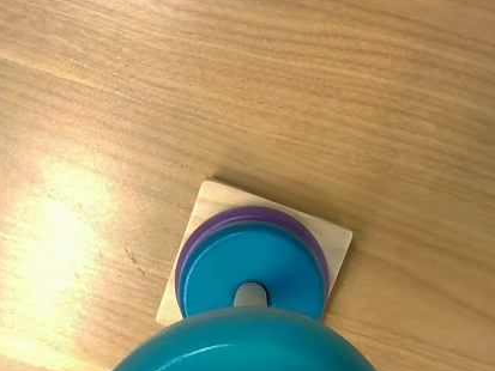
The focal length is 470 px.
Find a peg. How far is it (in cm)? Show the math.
Pixel: (249, 296)
Opposite edges: (235, 294), (266, 294)
Size in the image = 266 - 235 = 31 px
True size: about 1.3 cm
Distance = focal length * true size / size in the image = 470 * 1.3 / 31 = 19.7 cm
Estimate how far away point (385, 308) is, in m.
0.271
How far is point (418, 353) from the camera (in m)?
0.275
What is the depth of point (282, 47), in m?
0.247
